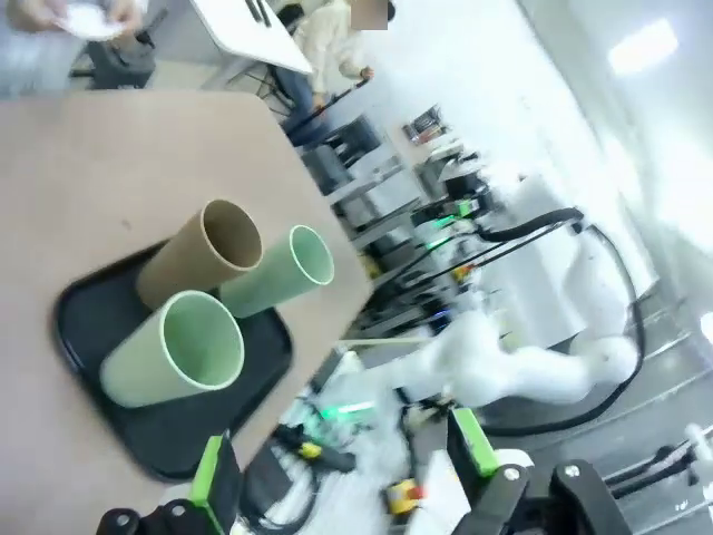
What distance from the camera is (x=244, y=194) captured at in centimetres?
73.3

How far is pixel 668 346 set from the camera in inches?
110.86

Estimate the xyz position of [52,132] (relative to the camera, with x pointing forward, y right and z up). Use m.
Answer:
(0.412, -0.398, 0.192)

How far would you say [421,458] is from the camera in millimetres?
1086

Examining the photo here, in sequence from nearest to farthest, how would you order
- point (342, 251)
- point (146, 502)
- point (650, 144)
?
point (146, 502)
point (342, 251)
point (650, 144)

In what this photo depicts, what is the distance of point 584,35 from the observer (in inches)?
99.67

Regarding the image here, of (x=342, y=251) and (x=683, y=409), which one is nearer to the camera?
(x=342, y=251)

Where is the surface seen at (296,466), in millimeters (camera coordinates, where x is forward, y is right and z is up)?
(747, -107, -385)

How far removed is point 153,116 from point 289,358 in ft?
1.537

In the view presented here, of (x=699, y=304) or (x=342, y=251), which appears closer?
(x=342, y=251)

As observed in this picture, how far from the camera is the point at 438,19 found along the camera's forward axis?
9.017 ft

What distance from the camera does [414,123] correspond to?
2.712m

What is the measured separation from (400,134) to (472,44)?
1336 millimetres

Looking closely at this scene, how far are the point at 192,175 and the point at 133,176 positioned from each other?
123mm

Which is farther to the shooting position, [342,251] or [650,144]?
[650,144]

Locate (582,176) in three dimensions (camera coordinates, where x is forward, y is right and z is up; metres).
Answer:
(3.054, 2.023, 0.861)

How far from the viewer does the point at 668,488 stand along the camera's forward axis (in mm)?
1765

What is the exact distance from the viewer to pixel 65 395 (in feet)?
1.064

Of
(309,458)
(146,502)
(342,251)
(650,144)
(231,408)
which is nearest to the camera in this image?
(146,502)

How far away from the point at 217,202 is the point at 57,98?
0.328 m

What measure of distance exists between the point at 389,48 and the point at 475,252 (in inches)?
72.05

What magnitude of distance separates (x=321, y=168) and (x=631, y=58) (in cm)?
229.7

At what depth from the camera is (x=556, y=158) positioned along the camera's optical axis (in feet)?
9.975
